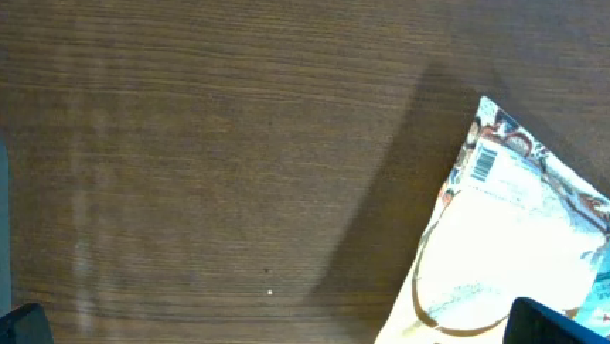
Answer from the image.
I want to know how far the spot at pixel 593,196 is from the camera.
34.6 centimeters
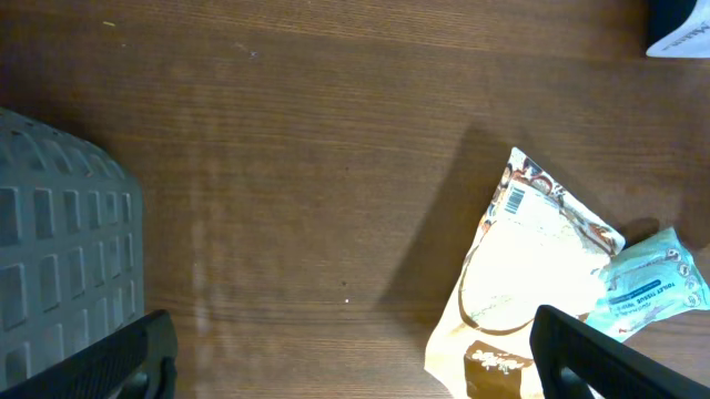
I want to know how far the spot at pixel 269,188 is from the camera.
32.9 centimeters
